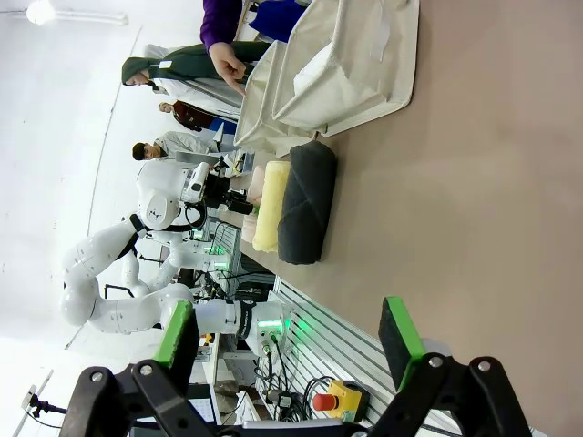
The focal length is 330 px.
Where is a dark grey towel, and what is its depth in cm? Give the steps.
Pixel: (308, 193)
Edges: (297, 263), (316, 141)
Apparent size = √((316 - 297)² + (263 - 141)²) = 123 px
Real size ≈ 21.5 cm
Distance from the camera = focal length · real size / apparent size = 330 · 21.5 / 123 = 57.7 cm
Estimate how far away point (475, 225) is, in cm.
29.8
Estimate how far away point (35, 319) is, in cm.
395.7
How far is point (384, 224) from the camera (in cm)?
44.0
